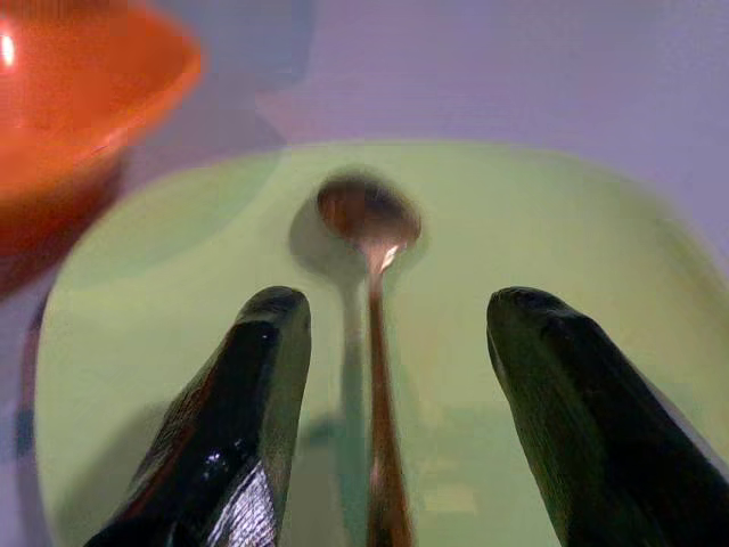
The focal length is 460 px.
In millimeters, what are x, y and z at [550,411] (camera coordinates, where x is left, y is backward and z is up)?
(-31, -77, -24)

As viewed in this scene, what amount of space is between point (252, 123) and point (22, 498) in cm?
16.4

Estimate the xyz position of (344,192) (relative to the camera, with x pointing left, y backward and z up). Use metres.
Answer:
(0.008, -0.177, 0.029)

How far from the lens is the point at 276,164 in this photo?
0.194m

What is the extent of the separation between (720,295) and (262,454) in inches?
6.57

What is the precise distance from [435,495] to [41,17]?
24.2 cm

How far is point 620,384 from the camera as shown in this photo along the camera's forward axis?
0.067 meters

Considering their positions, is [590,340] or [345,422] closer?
[590,340]

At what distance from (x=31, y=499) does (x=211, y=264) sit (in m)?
0.078

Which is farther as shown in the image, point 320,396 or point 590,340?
point 320,396

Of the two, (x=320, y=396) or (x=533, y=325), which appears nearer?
(x=533, y=325)

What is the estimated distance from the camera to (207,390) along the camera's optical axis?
0.223 ft

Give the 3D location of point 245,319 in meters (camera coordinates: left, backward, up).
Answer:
(0.022, -0.083, -0.009)

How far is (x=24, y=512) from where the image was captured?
0.349 feet

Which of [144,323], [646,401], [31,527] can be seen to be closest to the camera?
[646,401]

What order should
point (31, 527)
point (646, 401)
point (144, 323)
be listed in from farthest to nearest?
point (144, 323)
point (31, 527)
point (646, 401)

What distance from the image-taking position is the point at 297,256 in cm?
16.3

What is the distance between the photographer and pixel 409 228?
169mm

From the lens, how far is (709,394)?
0.433 feet

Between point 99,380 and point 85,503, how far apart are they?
3.2cm

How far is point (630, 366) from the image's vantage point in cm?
7.1

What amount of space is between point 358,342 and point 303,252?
1.67 inches

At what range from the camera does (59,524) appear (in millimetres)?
102
